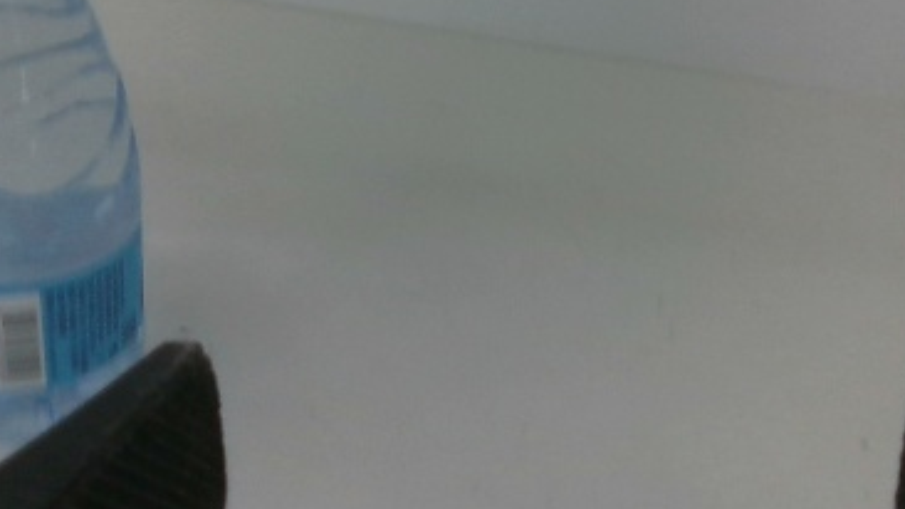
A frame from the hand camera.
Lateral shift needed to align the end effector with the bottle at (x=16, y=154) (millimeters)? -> My estimate is 134 mm left.
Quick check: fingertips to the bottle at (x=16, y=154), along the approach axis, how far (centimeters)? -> 17.1 cm or so.
